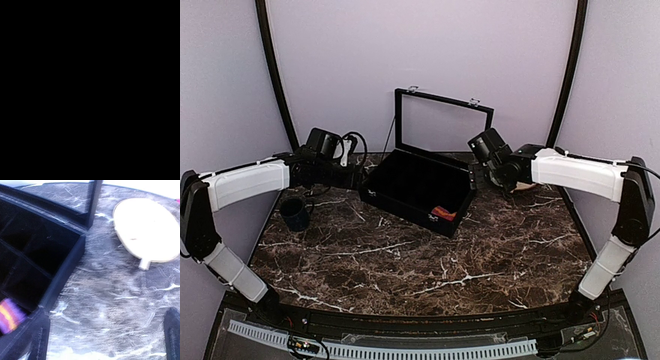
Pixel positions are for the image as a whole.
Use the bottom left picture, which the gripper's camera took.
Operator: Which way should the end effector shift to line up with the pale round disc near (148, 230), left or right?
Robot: right
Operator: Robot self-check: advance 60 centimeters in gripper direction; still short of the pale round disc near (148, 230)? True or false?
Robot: false
